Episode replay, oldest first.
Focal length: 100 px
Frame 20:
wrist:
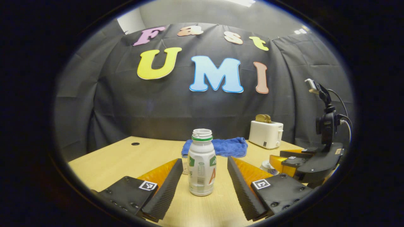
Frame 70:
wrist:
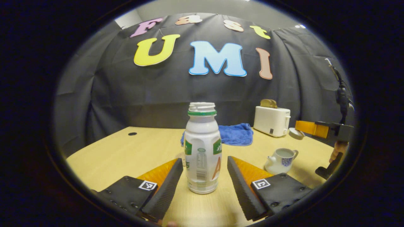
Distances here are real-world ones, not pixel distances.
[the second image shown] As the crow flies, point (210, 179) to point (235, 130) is 409 mm.
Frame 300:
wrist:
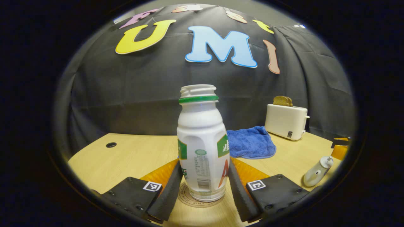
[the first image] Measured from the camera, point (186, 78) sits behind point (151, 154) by 227 mm.
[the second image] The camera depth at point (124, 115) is 608 mm.
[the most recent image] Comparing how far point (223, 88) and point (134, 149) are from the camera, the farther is point (223, 88).
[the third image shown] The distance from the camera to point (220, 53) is 406 mm.
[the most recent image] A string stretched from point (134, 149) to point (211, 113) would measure 367 mm.
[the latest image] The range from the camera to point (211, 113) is 89 mm.
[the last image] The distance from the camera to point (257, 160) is 240 mm.
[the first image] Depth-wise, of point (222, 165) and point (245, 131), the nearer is point (222, 165).
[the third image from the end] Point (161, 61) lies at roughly 647 mm from the camera.
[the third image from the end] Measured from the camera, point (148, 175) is 85 mm away.
